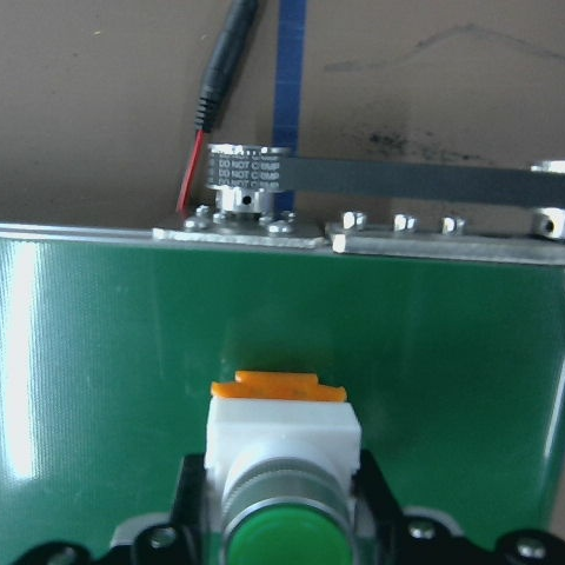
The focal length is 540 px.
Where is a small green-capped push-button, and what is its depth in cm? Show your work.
Position in the image: (287, 534)
Opposite edges: (232, 534), (344, 534)
Apparent size = 344 − 232 = 112 px
Real size ≈ 2.5 cm
Distance from the camera = focal length × real size ÷ apparent size = 540 × 2.5 ÷ 112 = 12.1 cm
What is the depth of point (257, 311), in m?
0.158
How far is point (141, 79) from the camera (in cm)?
21.1
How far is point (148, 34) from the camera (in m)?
0.207
